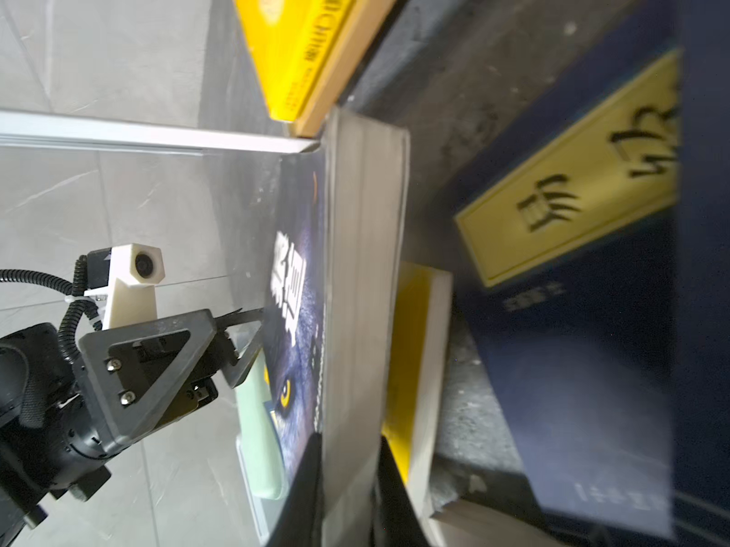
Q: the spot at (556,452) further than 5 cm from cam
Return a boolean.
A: true
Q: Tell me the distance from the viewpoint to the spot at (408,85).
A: about 15.0 cm
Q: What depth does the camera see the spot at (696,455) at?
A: about 6.4 cm
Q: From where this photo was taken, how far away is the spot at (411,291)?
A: about 13.4 cm
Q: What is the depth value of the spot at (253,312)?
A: about 27.7 cm
